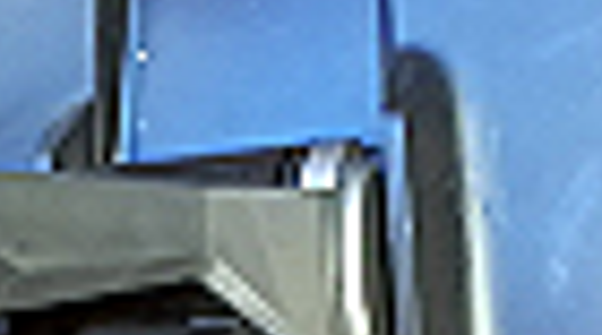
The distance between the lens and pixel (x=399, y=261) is 368 millimetres.
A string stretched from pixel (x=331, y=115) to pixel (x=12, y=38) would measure 226 millimetres.
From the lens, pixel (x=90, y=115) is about 475 millimetres away.
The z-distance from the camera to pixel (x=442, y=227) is 397 millimetres.
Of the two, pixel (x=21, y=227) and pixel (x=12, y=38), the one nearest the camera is pixel (x=21, y=227).
